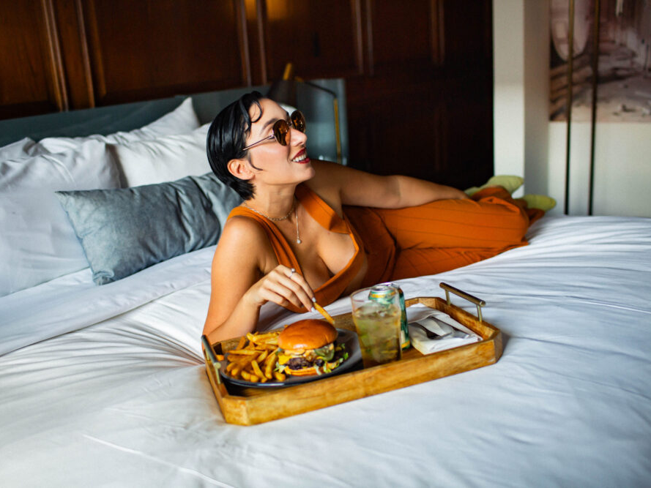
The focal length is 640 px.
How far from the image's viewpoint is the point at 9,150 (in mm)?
2250

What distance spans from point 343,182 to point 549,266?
68 centimetres

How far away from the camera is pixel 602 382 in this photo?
109cm

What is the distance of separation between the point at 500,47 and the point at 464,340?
307 cm

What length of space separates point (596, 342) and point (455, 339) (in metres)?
0.28

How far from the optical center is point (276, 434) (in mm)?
1012

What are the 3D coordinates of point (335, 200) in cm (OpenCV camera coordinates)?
(3, -13, 201)

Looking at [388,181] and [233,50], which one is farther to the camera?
[233,50]

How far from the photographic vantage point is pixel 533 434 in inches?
37.8

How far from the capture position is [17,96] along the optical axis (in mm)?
2615

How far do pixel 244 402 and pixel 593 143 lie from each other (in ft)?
10.6

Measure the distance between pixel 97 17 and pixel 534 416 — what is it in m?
2.64

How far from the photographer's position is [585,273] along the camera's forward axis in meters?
1.66

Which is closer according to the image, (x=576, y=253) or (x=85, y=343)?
(x=85, y=343)

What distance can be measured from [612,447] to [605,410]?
9 centimetres

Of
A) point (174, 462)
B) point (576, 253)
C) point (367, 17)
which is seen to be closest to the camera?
point (174, 462)

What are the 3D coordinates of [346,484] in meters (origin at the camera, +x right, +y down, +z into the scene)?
(0.03, 0.33, 0.88)

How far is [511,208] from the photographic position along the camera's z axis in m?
2.21

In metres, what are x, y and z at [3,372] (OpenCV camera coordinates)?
(-0.72, 0.29, 1.43)

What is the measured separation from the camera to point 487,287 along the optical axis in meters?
1.65

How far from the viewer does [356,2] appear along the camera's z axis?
4.13 m

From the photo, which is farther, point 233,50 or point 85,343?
point 233,50

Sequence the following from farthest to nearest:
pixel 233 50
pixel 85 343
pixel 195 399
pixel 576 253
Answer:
pixel 233 50, pixel 576 253, pixel 85 343, pixel 195 399
